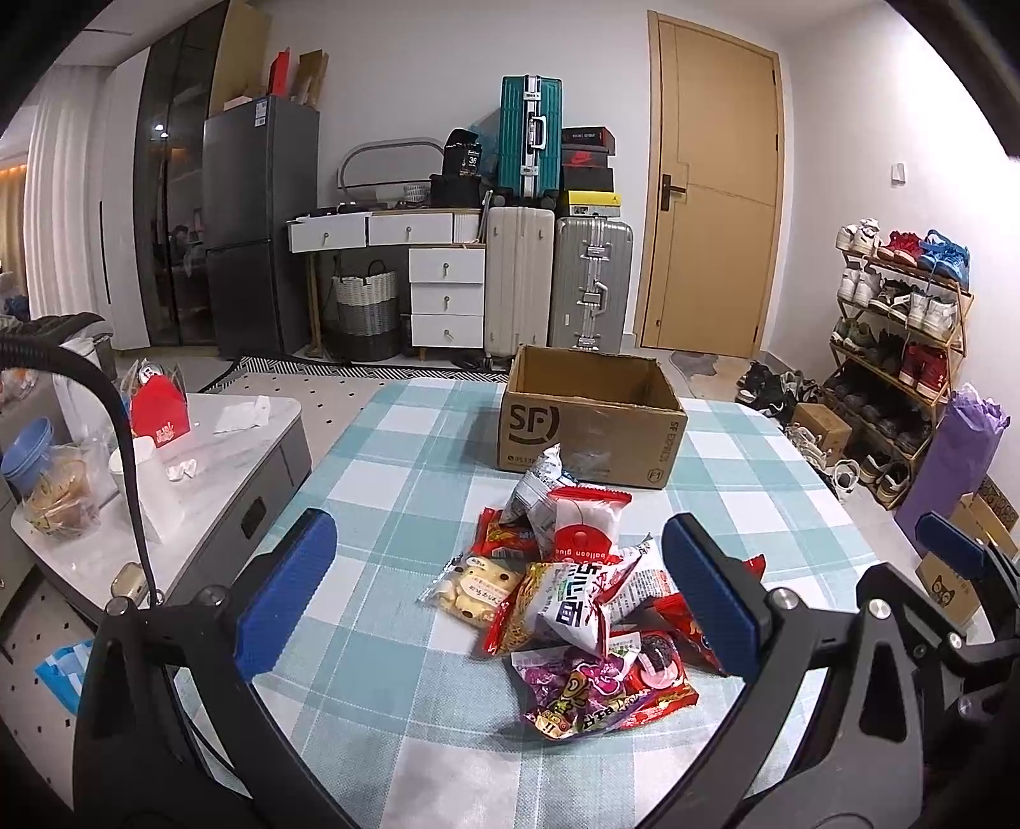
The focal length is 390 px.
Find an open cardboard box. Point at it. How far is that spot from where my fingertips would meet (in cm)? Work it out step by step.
Where the fingertips would meet: pixel (498, 505), depth ≈ 13.1 cm
Open cardboard box: pixel (590, 418), depth ≈ 50.2 cm
Ahead = object depth − fingertip depth = 50.2 − 13.1 = 37.1 cm
Right of the fingertips ≈ 11.9 cm
Down from the fingertips ≈ -1.4 cm
Total distance = √(ahead² + right² + down²) = √(37.1² + 11.9² + (-1.4)²) = 39.0 cm
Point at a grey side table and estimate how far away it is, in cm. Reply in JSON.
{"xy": [211, 460], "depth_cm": 66.9}
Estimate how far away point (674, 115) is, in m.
2.037
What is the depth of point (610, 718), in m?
0.205
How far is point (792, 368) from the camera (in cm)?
245.0
